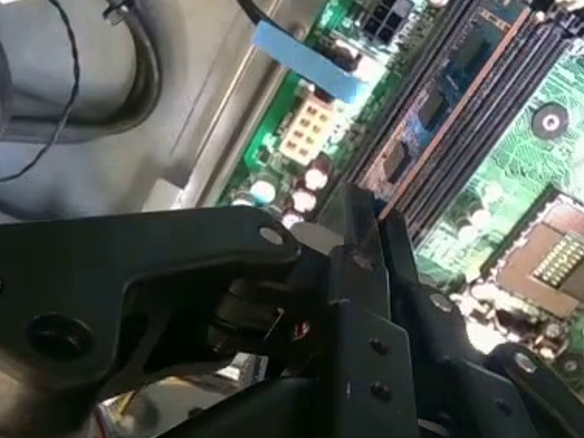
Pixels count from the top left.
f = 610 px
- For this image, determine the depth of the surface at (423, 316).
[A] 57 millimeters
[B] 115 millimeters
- [B]
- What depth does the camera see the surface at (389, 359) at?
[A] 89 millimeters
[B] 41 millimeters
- [A]
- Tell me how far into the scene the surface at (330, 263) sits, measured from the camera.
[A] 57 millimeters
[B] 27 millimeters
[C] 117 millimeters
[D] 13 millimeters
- [C]
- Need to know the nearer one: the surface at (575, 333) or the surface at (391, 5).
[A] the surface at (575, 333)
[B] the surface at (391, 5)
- [B]
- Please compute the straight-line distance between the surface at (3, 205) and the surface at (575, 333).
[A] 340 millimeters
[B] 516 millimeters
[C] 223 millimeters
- [C]
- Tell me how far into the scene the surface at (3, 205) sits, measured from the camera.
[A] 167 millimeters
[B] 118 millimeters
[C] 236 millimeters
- [C]
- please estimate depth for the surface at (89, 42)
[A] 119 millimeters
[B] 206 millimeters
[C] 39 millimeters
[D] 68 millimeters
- [B]
